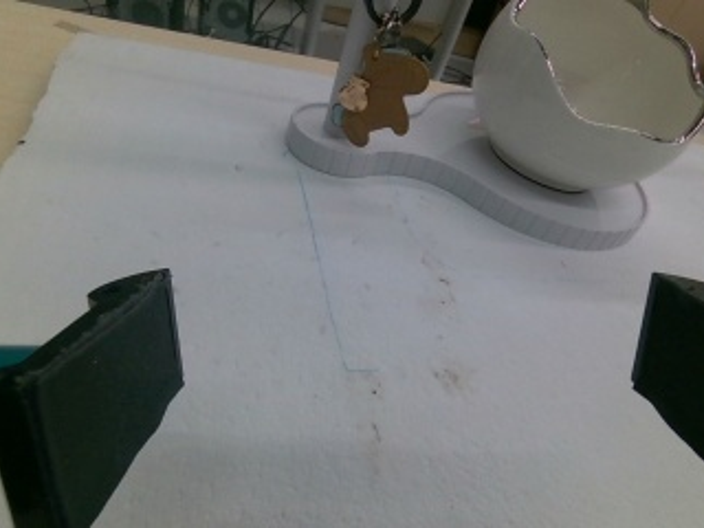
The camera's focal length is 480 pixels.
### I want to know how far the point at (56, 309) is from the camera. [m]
0.169

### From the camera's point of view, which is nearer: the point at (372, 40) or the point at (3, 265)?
point at (3, 265)

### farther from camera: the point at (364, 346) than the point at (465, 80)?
no

